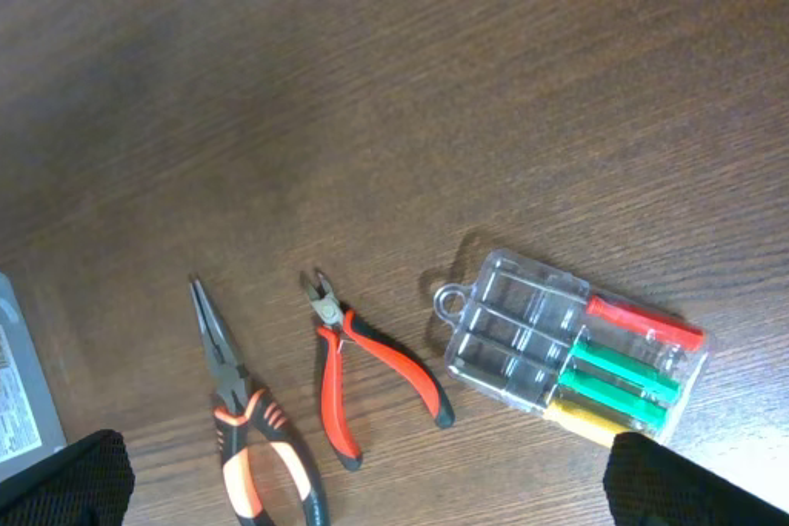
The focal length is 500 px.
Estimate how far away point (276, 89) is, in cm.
29.5
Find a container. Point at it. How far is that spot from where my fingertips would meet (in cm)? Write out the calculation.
Where the fingertips would meet: at (365, 458), depth ≈ 9.5 cm
Container: at (583, 359), depth ≈ 24.9 cm
Ahead = object depth - fingertip depth = 24.9 - 9.5 = 15.4 cm
Right of the fingertips ≈ 10.9 cm
Down from the fingertips ≈ 0.7 cm
Total distance = √(ahead² + right² + down²) = √(15.4² + 10.9² + 0.7²) = 18.9 cm
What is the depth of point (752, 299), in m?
0.241
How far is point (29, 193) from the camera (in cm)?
33.6
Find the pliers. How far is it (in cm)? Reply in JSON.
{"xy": [249, 409], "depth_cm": 28.6}
